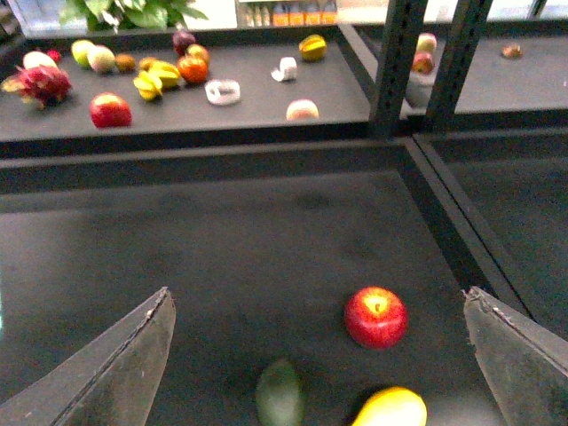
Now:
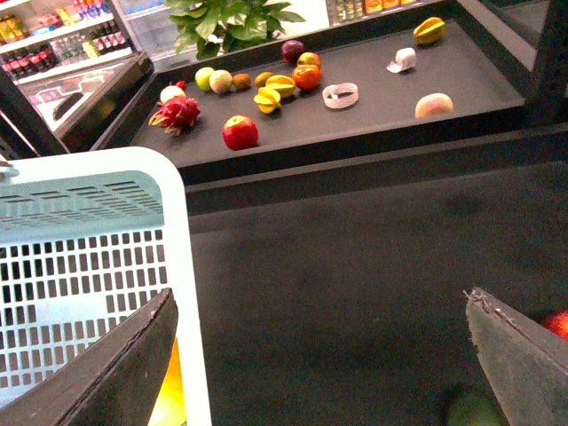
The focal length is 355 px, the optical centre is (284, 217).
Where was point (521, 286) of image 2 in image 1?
[346, 269]
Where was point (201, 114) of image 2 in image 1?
[74, 90]
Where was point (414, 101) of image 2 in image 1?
[287, 105]
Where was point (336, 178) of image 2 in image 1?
[200, 165]
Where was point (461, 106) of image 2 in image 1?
[324, 115]
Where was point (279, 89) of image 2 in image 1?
[162, 77]
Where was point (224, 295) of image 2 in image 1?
[61, 274]
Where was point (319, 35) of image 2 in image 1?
[212, 32]
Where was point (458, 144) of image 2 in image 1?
[313, 144]
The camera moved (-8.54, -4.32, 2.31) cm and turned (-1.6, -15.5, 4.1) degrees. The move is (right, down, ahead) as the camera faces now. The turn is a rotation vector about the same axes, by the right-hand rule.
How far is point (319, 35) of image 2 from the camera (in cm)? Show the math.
In image 1: (212, 32)
Lens distortion: small
Without the rotation = (212, 32) rotated by (1.6, 15.5, -4.1) degrees = (295, 26)
Parallax in x = 295 - 319 = -24 px
Pixels from centre = 295 - 284 = 11 px
Depth = (focal length * move right - pixels from centre * move ahead) / parallax = (355 * (-8.54) - 11 * 2.31) / (-24) = (-3031.7 - 25.41) / (-24) = -3057.11 / (-24) = 127.4 cm
